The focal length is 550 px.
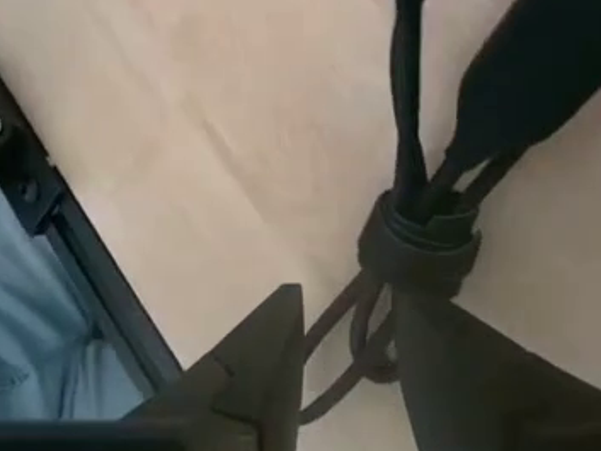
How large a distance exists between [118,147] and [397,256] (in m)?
0.08

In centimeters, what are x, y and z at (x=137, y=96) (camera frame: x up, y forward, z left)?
(3.2, 13.7, 4.1)

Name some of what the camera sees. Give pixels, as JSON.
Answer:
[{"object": "tie", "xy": [417, 234]}]

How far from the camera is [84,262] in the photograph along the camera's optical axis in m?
0.16

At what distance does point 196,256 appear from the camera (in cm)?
13.7

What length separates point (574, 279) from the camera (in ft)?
0.31

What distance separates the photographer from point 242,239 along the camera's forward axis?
12.9 cm

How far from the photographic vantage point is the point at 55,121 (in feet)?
0.51

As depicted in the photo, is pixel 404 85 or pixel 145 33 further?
pixel 145 33

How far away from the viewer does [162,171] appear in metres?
0.14

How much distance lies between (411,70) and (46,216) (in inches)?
4.63

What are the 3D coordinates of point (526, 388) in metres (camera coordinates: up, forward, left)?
(-0.019, 0.065, -0.027)

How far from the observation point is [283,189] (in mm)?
121

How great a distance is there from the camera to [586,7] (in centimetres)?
7.2

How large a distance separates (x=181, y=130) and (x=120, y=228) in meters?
0.04

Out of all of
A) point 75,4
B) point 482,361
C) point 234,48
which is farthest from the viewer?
point 75,4

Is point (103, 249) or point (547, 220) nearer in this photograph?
point (547, 220)

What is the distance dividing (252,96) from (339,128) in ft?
0.07
